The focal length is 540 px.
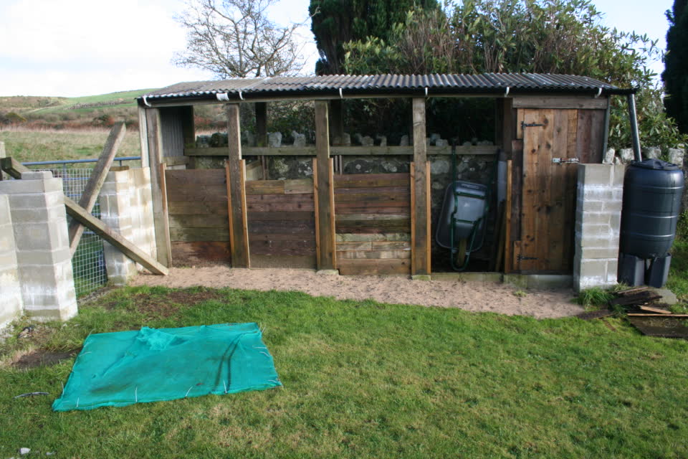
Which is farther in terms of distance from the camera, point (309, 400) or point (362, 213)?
point (362, 213)

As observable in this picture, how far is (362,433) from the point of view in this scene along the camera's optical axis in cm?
412

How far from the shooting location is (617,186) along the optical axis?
725 cm

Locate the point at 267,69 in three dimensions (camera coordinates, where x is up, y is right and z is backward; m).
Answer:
(6.30, -3.01, -21.34)

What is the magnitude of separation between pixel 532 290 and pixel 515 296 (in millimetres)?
431

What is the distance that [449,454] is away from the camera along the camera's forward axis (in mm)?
3863

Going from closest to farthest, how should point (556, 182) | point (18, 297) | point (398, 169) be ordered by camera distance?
point (18, 297) < point (556, 182) < point (398, 169)

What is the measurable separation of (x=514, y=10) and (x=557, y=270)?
6831 mm

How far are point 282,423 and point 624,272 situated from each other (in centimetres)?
553

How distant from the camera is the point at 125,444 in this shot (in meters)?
4.01

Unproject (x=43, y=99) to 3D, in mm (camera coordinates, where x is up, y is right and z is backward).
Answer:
(11063, -25569, -45969)

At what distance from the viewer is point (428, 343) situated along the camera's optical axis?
586 cm

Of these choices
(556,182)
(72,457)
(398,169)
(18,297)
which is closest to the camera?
(72,457)

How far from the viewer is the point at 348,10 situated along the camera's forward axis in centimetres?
1686

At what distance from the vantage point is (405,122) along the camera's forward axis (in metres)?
11.0

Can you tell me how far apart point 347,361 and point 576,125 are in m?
4.98

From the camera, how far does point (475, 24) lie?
38.2ft

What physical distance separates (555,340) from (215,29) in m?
19.4

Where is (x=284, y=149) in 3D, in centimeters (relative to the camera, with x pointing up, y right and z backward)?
(137, -102, -924)

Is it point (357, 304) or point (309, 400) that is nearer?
point (309, 400)

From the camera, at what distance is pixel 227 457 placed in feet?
12.6

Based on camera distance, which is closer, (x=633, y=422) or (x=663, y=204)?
(x=633, y=422)

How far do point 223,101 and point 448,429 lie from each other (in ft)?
19.4
